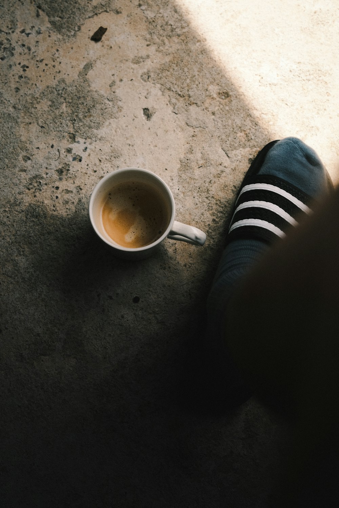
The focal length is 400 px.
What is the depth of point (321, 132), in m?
0.462
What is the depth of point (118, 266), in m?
0.427
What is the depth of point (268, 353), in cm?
27.2
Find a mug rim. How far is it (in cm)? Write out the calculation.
Position in the image: (117, 244)
Edge pixels: (94, 186), (167, 234)
Span in pixels = √((167 − 94)² + (234 − 186)²) = 87 px
Real span ≈ 7.9 cm
Depth = focal length × real span / span in pixels = 400 × 7.9 / 87 = 36.3 cm
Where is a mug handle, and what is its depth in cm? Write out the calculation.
Position in the image: (187, 233)
Edge pixels: (171, 229), (205, 239)
Span in pixels = √((205 − 171)² + (239 − 229)²) = 35 px
Real span ≈ 3.2 cm
Depth = focal length × real span / span in pixels = 400 × 3.2 / 35 = 36.6 cm
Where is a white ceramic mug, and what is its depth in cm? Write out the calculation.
Position in the image: (162, 194)
Edge pixels: (94, 188), (202, 245)
Span in pixels = √((202 − 94)² + (245 − 188)²) = 122 px
Real span ≈ 11.3 cm
Depth = focal length × real span / span in pixels = 400 × 11.3 / 122 = 37.0 cm
